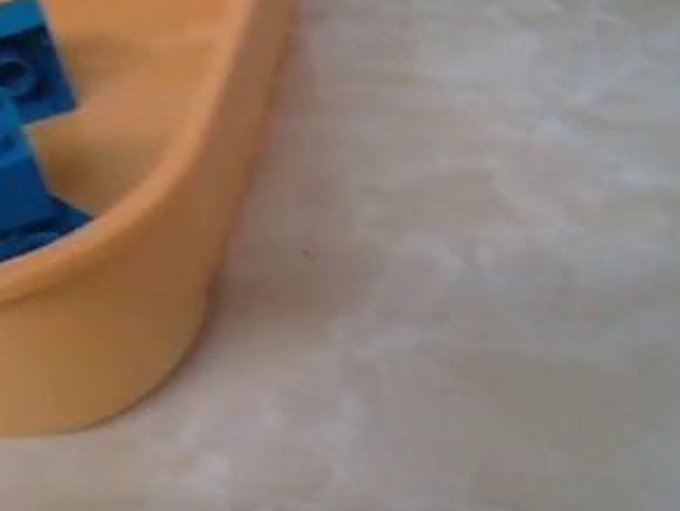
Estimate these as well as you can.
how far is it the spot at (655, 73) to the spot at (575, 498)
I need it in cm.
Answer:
It's about 15.6 cm.
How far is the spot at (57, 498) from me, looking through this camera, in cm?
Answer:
I'd say 19.8 cm.
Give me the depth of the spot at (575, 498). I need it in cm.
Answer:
Its depth is about 19.5 cm.
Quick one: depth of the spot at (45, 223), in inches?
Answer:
Roughly 8.8 in.
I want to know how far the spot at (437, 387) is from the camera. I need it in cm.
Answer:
21.7 cm or so.
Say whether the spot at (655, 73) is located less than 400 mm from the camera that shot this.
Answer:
yes
